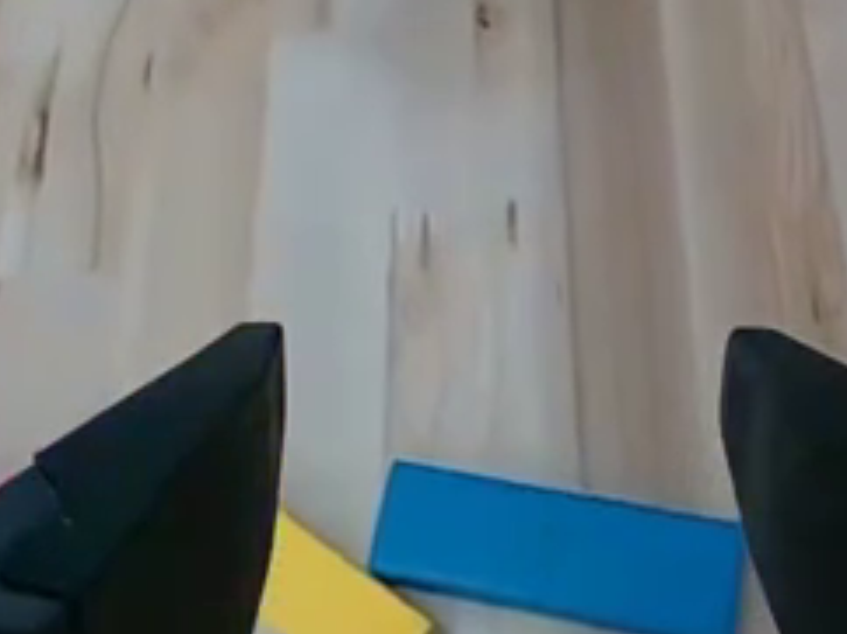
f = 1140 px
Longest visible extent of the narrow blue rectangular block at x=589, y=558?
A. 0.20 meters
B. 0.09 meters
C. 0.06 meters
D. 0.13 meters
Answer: B. 0.09 meters
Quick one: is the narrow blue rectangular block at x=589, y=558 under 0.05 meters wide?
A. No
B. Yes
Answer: B. Yes
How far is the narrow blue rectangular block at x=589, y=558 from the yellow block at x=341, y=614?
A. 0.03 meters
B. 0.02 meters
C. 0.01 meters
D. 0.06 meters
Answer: D. 0.06 meters
